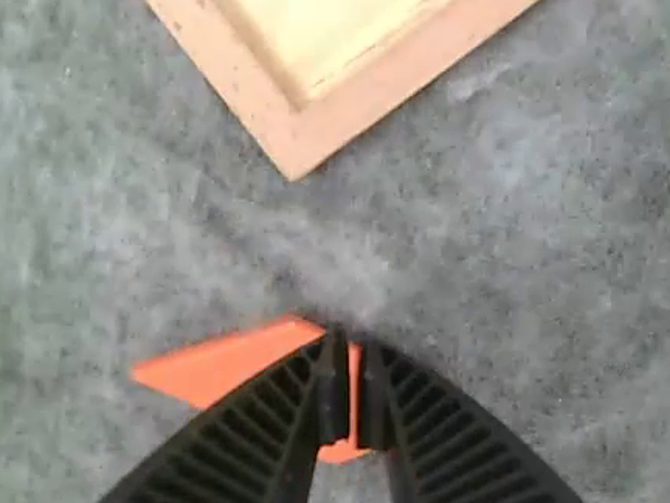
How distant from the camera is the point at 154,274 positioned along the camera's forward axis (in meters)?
0.153

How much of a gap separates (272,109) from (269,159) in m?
0.016

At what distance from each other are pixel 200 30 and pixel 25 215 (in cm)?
5.3

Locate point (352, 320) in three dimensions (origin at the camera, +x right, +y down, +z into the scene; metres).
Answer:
(0.004, 0.016, 0.160)

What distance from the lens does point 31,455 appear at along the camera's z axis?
161 mm

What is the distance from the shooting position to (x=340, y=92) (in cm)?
13.8

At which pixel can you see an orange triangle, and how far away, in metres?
(222, 362), 0.150 metres

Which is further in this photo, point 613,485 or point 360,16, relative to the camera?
point 613,485

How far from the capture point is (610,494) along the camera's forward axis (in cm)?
17.7

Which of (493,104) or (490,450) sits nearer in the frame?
(490,450)

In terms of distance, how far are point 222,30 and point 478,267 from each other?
75 millimetres

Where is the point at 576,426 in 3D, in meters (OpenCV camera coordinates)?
(0.060, 0.044, 0.172)

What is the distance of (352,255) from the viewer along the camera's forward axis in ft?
0.511

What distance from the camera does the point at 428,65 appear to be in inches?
5.41

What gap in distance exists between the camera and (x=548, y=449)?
0.172 meters

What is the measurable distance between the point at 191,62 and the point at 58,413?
0.081m

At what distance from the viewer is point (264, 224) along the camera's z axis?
0.500 ft

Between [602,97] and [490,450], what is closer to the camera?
[490,450]
